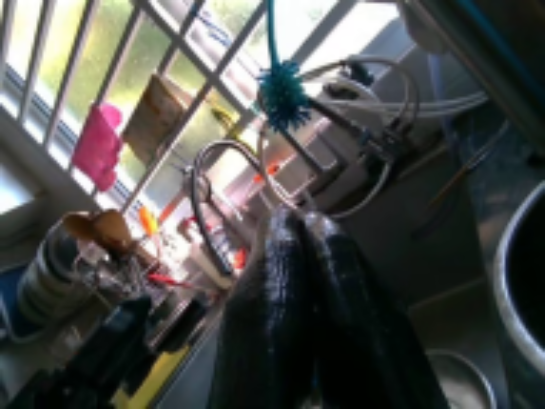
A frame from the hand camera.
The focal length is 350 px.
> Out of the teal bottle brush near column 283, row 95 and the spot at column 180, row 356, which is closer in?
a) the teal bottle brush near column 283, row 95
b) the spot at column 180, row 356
a) the teal bottle brush near column 283, row 95
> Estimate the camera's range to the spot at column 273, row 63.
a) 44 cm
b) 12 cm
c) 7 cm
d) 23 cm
a) 44 cm
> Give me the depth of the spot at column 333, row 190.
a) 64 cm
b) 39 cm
a) 64 cm
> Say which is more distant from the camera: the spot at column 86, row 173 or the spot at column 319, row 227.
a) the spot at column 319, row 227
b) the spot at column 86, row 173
b) the spot at column 86, row 173
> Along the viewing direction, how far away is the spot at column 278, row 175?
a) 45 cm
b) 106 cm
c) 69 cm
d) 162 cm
c) 69 cm
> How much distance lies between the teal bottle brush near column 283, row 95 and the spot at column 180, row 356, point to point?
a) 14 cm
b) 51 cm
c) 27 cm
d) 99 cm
b) 51 cm
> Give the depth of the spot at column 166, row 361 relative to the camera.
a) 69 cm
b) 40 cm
a) 69 cm
